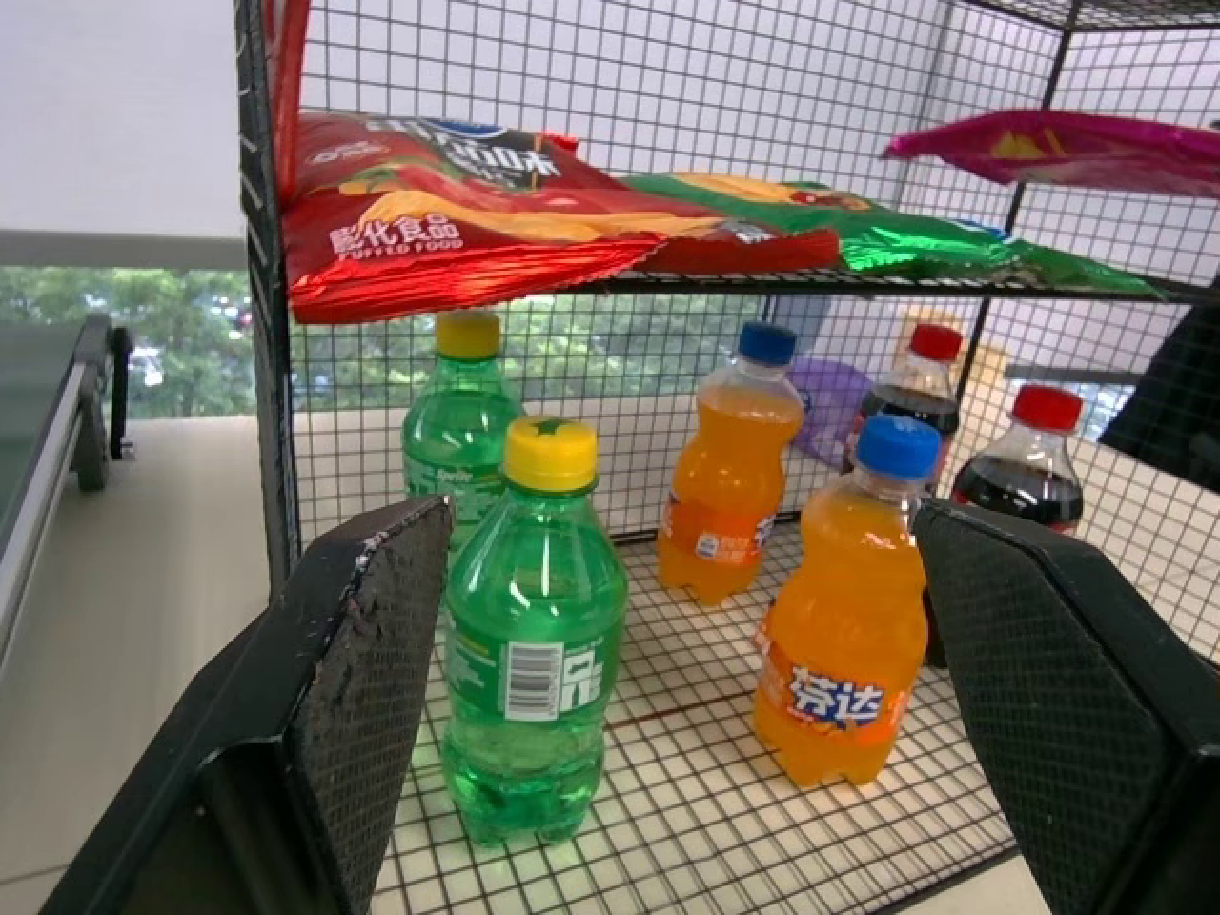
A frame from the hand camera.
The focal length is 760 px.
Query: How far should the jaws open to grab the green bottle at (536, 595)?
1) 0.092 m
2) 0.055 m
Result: 2
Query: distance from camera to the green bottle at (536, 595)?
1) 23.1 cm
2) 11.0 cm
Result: 1
